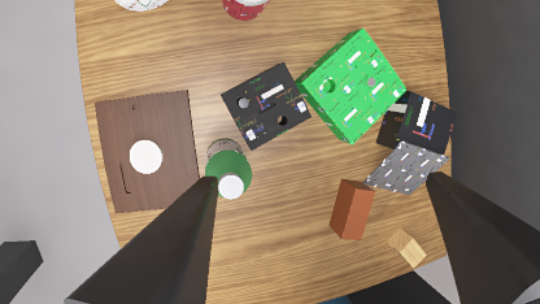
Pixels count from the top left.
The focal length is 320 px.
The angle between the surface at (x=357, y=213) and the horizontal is 1 degree.
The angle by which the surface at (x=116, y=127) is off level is 0 degrees.
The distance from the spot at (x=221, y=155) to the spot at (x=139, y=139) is 16.7 cm.
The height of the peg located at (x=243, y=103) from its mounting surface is 4.1 cm.
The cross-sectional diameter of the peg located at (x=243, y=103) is 1.4 cm.
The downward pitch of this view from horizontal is 74 degrees.
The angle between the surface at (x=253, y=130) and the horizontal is 0 degrees.
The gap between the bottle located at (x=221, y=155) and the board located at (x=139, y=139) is 1.5 cm.
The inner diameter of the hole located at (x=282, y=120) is 1.6 cm.
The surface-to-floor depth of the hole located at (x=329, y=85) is 2.3 cm.
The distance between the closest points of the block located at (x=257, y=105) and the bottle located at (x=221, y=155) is 1.2 cm.
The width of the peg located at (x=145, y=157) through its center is 5.4 cm.
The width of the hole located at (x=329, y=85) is 2.3 cm.
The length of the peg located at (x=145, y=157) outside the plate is 1.9 cm.
